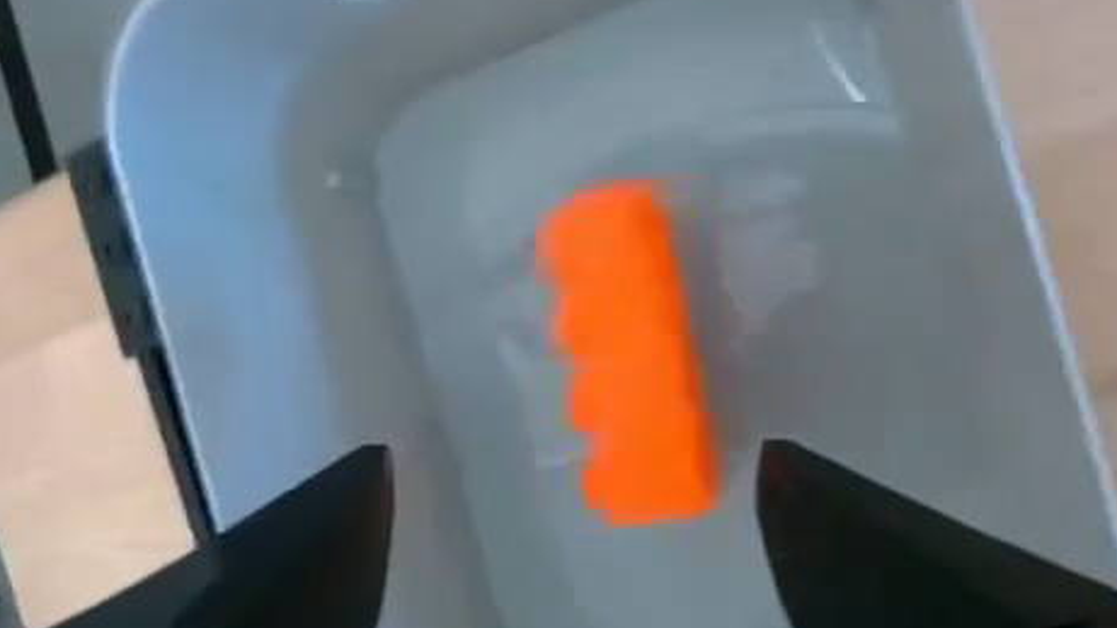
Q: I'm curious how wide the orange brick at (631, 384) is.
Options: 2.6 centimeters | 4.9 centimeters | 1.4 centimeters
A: 2.6 centimeters
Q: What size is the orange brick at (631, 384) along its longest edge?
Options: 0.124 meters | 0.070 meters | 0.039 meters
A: 0.070 meters
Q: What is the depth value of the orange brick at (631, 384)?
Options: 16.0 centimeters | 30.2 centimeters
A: 16.0 centimeters
